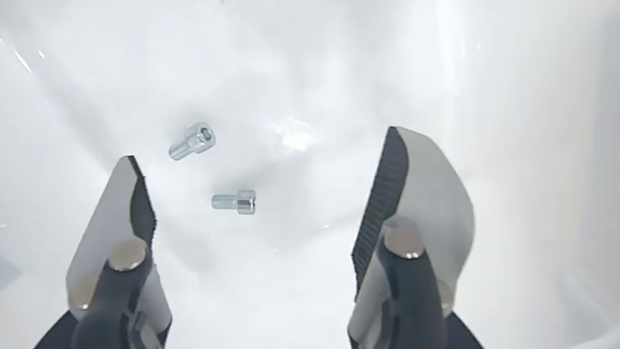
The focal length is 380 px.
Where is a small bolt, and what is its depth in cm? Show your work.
Pixel: (243, 199)
Edges: (211, 202), (255, 202)
Apparent size = 255 - 211 = 44 px
Physical size ≈ 2.3 cm
Distance = focal length * physical size / apparent size = 380 * 2.3 / 44 = 19.9 cm
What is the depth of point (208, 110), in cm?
17.6
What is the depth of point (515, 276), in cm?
26.3
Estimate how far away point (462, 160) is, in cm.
20.4
